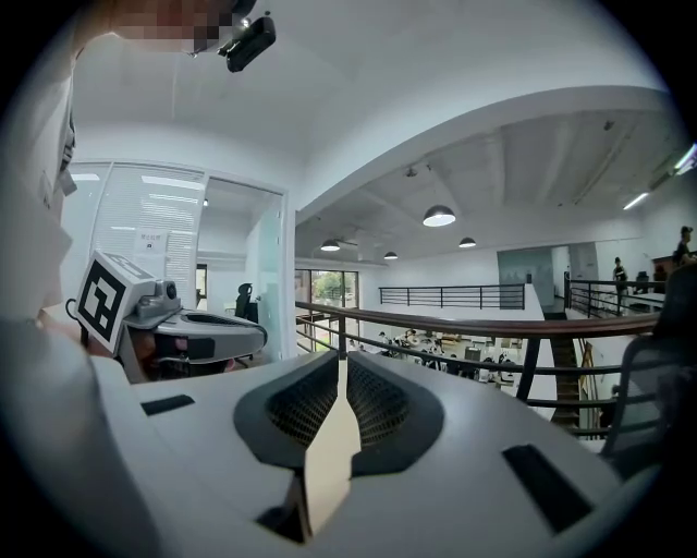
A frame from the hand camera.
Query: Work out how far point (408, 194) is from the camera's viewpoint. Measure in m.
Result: 4.05 m.
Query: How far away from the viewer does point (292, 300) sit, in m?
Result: 1.99 m.
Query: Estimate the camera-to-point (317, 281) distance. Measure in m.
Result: 6.65 m.
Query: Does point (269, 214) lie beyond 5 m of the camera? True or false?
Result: False.
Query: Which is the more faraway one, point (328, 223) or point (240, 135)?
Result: Point (328, 223).
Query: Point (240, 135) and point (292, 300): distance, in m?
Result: 2.24 m.
